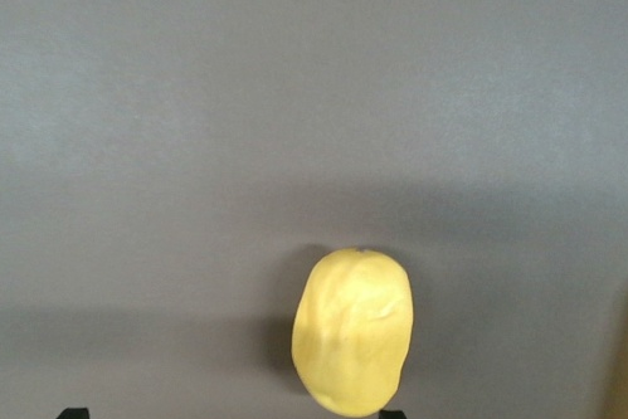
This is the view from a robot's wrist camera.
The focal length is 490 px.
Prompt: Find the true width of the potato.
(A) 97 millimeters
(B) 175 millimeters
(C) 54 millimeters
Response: (C) 54 millimeters

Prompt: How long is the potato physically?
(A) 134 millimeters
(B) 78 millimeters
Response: (B) 78 millimeters

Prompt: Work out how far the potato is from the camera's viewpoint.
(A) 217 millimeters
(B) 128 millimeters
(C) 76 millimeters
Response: (A) 217 millimeters

